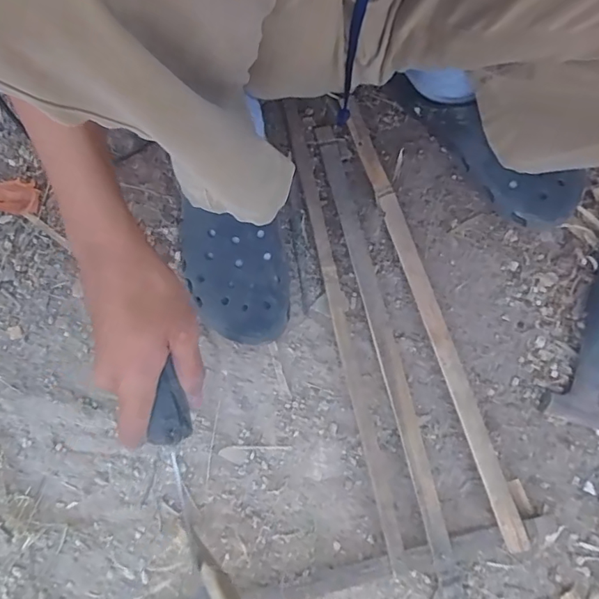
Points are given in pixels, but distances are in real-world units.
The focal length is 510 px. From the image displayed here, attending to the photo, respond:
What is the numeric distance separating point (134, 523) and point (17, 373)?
199 mm

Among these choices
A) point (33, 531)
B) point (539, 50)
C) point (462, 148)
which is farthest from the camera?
point (462, 148)

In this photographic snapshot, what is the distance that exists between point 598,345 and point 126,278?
48.2 centimetres

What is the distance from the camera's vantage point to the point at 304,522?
0.538m

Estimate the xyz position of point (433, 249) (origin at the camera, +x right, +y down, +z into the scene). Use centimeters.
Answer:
(14.9, -5.8, 59.3)

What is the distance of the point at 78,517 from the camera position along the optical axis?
510mm

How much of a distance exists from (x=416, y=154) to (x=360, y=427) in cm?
31.7

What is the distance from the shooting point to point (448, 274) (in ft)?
1.935

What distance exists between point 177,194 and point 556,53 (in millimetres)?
391

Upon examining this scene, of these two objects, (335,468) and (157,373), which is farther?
(335,468)

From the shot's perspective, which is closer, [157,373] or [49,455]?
[157,373]

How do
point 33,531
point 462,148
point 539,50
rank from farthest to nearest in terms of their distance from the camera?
point 462,148 → point 33,531 → point 539,50

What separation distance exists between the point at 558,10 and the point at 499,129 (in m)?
0.196

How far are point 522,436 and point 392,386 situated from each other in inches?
6.21

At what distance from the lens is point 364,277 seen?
0.551 metres

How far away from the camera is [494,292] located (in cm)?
59.4

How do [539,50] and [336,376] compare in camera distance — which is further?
[336,376]

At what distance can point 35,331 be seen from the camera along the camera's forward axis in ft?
1.733

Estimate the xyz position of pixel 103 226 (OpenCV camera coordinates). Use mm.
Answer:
(-138, -52, 339)

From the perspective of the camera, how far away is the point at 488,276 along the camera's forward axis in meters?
0.594

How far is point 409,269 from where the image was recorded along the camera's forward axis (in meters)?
0.558

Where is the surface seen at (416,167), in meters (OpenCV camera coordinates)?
(0.134, -0.156, 0.602)

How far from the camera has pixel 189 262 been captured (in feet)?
1.713
